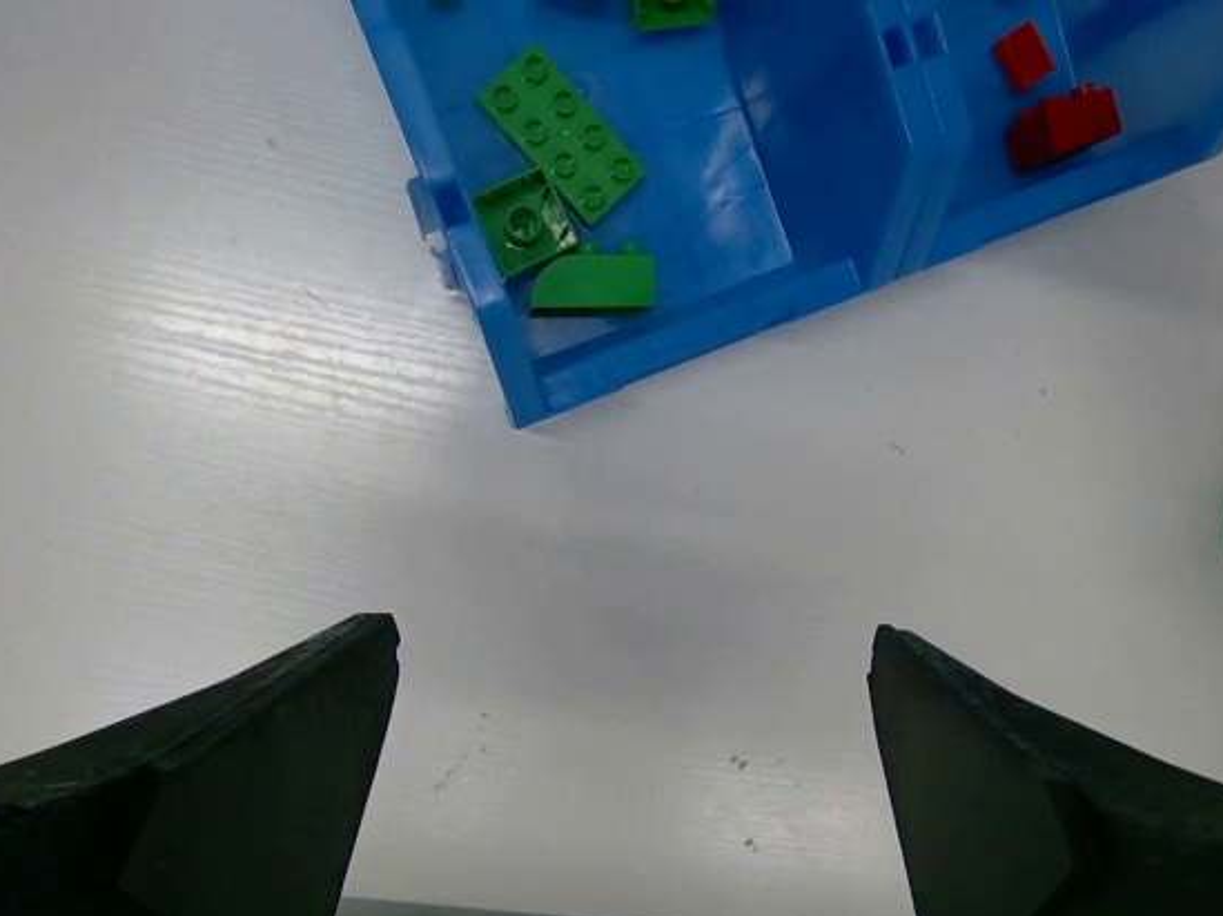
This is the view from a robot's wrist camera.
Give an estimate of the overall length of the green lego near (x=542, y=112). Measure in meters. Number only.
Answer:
0.063
